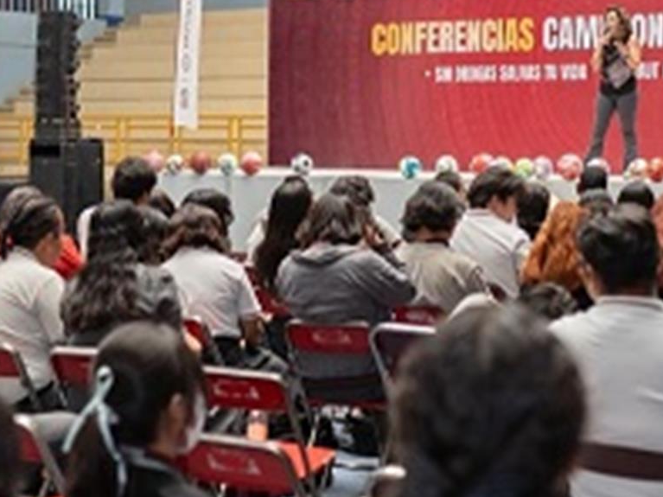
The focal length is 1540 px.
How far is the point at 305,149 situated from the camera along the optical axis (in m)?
17.2

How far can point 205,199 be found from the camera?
6.86m

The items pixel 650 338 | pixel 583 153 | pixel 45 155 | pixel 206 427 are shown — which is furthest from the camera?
pixel 583 153

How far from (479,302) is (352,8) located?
1252cm

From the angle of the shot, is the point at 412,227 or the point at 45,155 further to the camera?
the point at 45,155

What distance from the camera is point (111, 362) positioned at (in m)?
2.65

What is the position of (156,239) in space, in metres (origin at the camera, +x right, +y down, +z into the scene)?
(-0.72, -0.04, 6.35)

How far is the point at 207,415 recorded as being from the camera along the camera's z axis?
4895mm

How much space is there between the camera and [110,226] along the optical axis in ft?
17.8

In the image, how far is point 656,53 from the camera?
572 inches

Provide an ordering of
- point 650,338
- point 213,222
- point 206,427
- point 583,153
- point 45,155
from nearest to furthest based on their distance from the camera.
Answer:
point 650,338, point 206,427, point 213,222, point 45,155, point 583,153

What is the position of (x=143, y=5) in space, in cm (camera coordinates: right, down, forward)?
(-273, -354, 2244)

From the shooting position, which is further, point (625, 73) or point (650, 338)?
point (625, 73)

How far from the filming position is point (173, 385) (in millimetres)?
2627

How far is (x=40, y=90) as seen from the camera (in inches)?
504

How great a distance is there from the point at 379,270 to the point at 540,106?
975cm

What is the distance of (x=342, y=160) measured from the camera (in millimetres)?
16848

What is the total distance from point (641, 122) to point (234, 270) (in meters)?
9.74

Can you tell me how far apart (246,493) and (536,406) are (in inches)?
134

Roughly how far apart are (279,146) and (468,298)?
479 inches

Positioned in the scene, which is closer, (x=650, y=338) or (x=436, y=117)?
(x=650, y=338)

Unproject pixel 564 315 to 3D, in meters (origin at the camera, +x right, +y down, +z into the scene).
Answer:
(0.71, 0.20, 4.63)

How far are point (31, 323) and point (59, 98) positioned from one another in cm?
778
